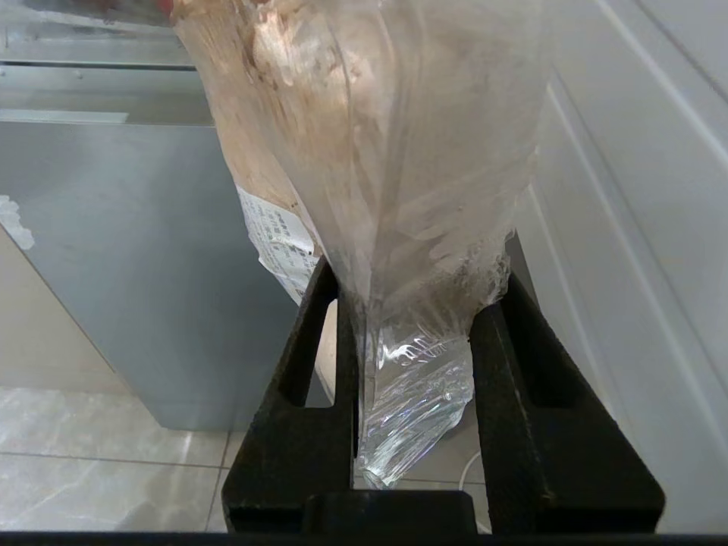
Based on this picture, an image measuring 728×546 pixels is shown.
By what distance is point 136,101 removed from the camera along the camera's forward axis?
525 mm

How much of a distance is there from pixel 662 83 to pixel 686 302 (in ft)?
0.295

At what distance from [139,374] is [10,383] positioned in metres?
0.472

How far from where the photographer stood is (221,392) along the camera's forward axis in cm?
93.8

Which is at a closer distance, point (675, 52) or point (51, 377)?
point (675, 52)

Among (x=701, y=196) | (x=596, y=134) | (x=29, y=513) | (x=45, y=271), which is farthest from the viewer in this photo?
(x=29, y=513)

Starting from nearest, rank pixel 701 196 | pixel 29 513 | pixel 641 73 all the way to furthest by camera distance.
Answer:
pixel 701 196
pixel 641 73
pixel 29 513

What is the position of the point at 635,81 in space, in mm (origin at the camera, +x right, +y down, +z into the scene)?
(121, -85, 216)

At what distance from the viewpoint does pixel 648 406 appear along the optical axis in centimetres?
20.1

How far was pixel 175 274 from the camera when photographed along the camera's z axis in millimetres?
672

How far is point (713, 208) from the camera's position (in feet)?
0.555

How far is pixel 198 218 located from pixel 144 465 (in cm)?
70.4

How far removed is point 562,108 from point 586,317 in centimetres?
12.4

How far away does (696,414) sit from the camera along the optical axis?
0.175m

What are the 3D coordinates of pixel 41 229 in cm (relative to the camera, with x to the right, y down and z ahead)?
(-40.7, -5.5, 61.9)

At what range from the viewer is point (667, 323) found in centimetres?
19.0

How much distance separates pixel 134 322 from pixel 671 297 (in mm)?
754

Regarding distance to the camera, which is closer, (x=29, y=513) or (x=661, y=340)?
(x=661, y=340)

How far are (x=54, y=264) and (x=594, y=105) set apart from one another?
688mm

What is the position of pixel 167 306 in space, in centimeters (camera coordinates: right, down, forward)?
(-29.1, 5.0, 73.2)

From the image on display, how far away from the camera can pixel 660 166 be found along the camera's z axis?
19.7 centimetres

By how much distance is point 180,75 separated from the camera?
529mm
